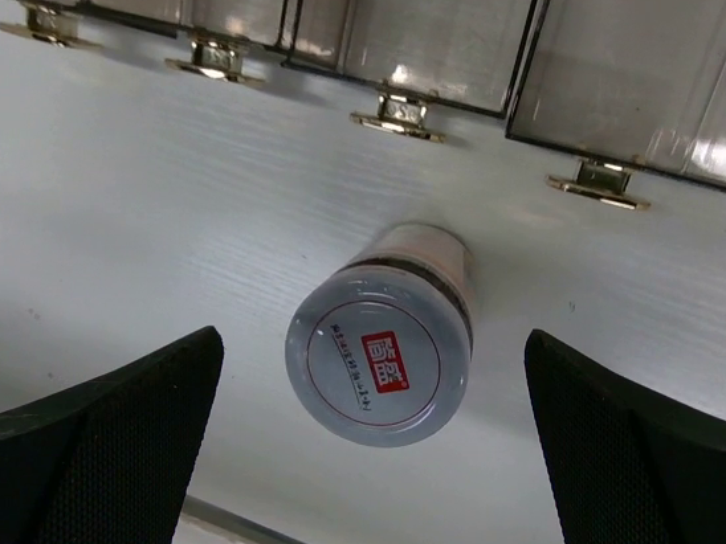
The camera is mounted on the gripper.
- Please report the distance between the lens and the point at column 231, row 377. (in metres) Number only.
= 0.295
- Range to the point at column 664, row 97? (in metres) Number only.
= 0.206
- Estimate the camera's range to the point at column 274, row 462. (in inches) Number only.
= 11.9
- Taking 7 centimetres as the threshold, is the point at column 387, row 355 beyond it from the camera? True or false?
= True.
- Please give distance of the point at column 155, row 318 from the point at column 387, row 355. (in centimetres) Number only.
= 18.4
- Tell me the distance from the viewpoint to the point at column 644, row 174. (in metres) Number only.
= 0.215
